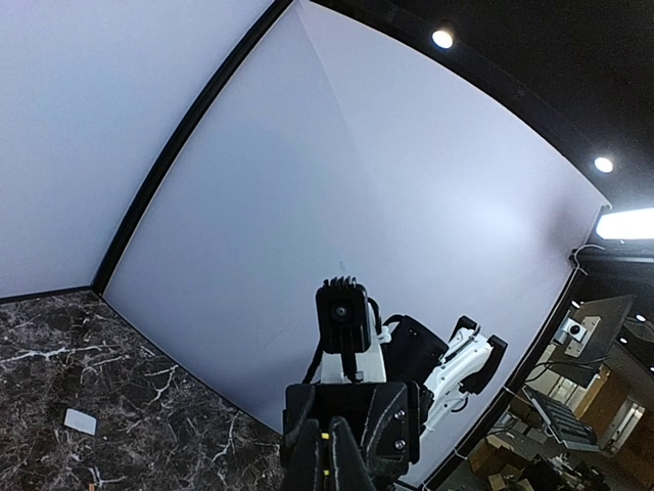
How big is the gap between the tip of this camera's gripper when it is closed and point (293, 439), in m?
0.091

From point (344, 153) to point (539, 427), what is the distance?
32.23 inches

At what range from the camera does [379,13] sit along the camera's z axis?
2.264 metres

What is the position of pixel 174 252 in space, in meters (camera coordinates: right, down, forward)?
(-0.354, 0.013, 0.815)

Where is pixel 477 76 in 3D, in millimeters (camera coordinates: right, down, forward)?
(1197, -1278, 2233)

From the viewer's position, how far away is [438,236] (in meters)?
0.751

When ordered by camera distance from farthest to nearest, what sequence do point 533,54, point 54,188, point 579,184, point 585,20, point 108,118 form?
point 533,54
point 585,20
point 579,184
point 108,118
point 54,188

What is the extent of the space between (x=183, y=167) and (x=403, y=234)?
0.552 meters

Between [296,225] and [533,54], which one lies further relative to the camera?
[533,54]

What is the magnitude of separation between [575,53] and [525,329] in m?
2.103

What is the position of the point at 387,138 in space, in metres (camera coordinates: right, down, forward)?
(0.158, -0.246, 0.762)

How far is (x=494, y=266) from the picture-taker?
0.738 metres

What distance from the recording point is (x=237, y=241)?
0.797 meters

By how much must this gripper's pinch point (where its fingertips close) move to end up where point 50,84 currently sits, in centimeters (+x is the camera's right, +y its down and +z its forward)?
(-41.4, -30.4, 29.7)

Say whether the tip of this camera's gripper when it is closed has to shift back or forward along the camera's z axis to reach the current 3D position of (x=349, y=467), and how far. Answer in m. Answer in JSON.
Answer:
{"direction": "back", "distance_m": 0.027}

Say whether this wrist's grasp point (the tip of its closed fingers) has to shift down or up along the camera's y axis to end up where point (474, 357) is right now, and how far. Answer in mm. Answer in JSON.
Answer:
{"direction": "down", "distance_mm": 105}

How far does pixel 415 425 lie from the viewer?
0.750 ft

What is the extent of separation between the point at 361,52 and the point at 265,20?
0.881 ft

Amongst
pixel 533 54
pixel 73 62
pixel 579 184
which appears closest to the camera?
pixel 73 62

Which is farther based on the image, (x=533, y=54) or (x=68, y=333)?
(x=533, y=54)

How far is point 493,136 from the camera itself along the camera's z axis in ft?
2.411

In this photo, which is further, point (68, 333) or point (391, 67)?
point (391, 67)

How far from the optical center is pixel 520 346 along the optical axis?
72.9cm

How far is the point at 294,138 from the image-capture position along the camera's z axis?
0.785m

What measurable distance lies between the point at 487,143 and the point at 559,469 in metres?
3.558

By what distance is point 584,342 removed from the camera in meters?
0.663

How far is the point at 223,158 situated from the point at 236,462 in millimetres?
662
